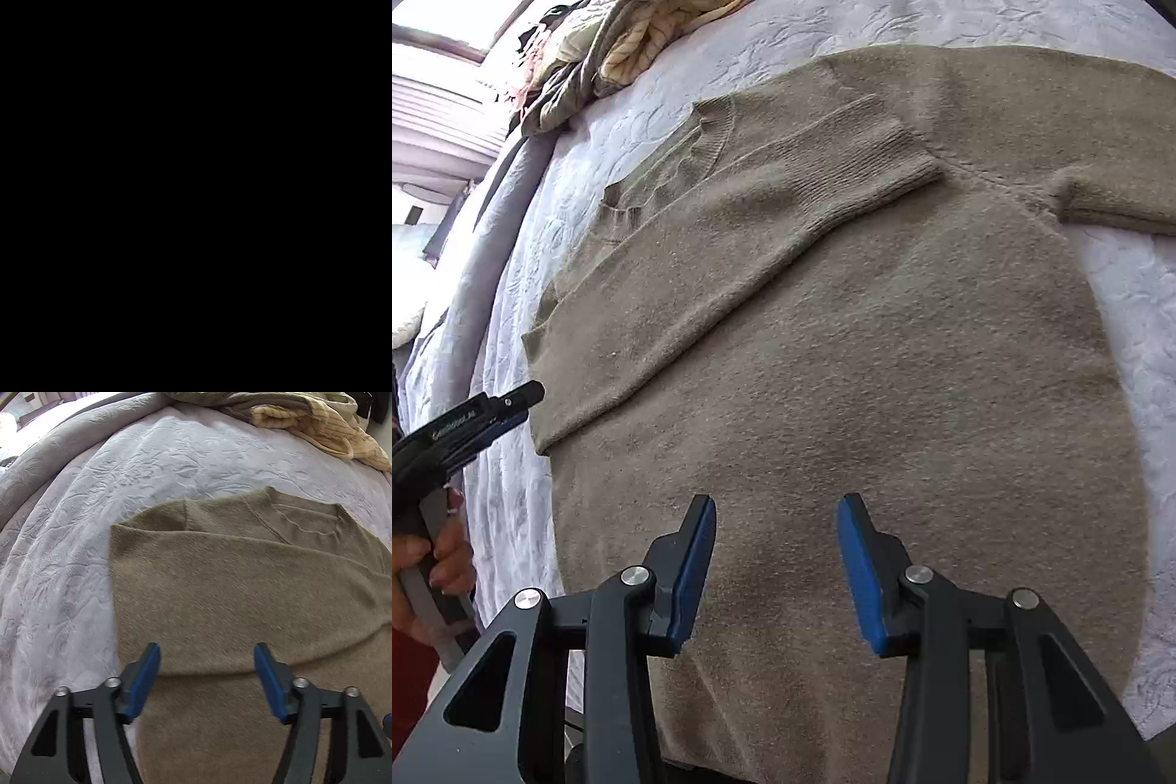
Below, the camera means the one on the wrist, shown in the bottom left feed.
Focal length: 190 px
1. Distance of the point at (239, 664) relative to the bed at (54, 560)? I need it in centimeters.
22.9 centimeters.
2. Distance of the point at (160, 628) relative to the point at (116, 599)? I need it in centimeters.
4.9 centimeters.
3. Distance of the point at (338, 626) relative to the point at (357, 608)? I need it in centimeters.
4.7 centimeters.
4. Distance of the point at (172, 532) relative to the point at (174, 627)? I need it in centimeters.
9.5 centimeters.
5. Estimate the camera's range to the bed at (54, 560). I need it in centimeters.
17.3 centimeters.
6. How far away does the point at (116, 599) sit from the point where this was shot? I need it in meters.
0.160 meters.
